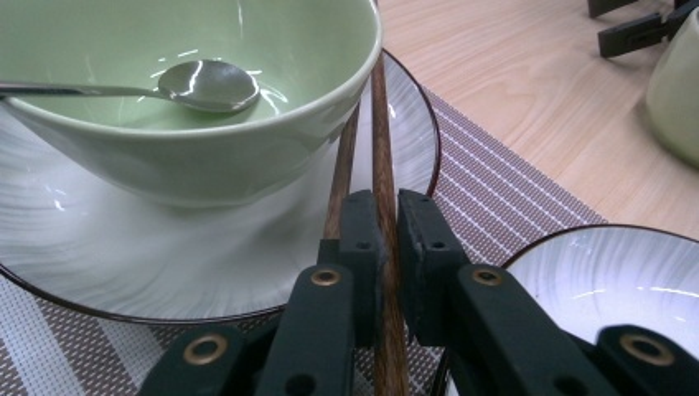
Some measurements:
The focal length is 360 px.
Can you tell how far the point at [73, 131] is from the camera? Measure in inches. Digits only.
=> 3.1
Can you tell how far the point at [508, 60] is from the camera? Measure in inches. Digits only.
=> 10.9
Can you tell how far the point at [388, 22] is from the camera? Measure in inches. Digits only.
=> 10.9
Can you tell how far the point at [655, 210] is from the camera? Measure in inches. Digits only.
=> 8.0
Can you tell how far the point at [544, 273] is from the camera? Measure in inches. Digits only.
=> 5.0
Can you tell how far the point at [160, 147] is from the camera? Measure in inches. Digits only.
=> 3.3
